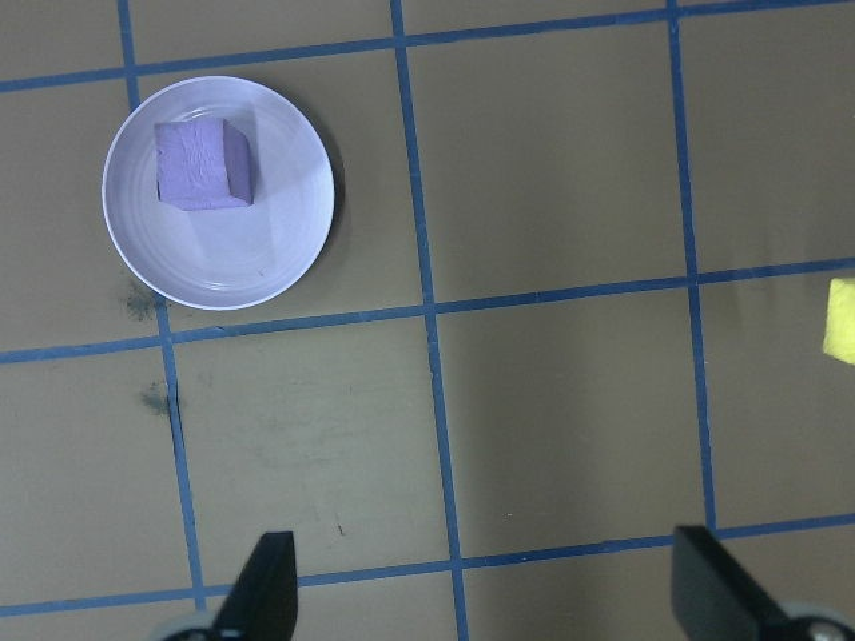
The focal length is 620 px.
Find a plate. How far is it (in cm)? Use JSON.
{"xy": [211, 259], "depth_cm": 54.9}
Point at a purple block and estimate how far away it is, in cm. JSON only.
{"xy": [203, 154], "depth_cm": 48.5}
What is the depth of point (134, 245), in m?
0.53
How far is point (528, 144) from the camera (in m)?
0.55
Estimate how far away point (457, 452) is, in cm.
56.5
